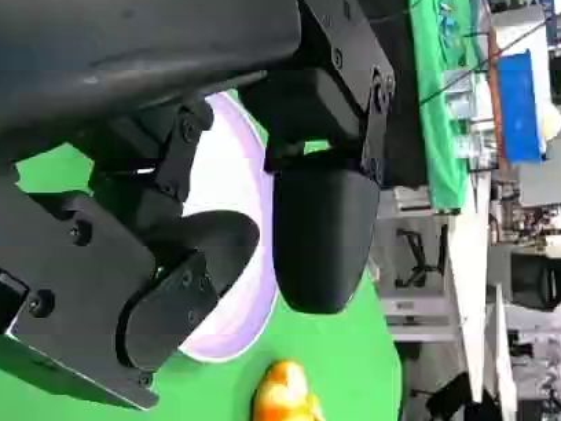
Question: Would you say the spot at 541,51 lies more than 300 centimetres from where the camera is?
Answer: no

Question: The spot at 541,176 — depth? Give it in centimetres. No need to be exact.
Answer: ~138 centimetres

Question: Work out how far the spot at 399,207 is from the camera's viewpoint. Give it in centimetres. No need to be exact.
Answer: ~115 centimetres

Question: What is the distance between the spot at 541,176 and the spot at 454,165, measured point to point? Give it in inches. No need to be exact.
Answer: ~18 inches

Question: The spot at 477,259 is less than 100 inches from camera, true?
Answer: yes

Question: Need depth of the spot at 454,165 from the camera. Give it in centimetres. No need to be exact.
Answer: ~108 centimetres

